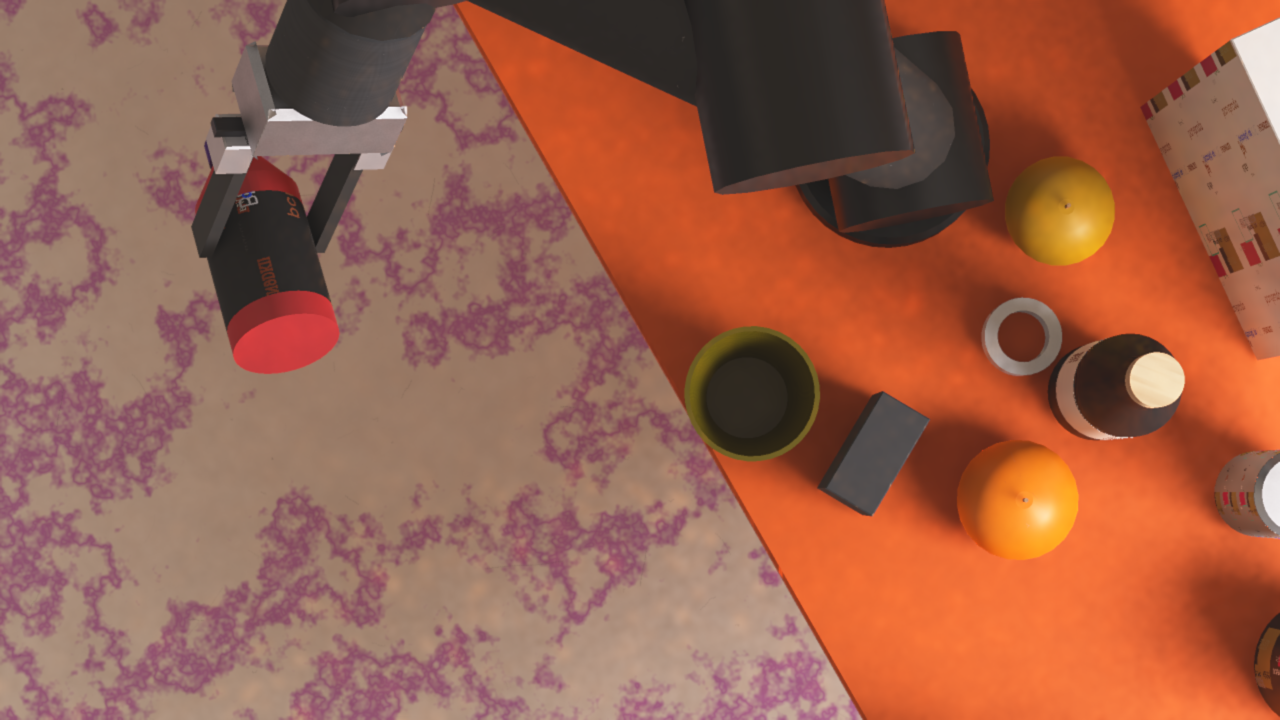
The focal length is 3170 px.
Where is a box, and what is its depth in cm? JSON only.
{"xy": [873, 453], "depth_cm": 188.1}
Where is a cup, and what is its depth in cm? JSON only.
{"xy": [752, 393], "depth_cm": 196.4}
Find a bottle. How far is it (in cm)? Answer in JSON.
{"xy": [1116, 388], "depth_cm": 178.4}
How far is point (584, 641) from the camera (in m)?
2.864
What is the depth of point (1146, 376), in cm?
173.8
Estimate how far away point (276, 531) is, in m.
2.868
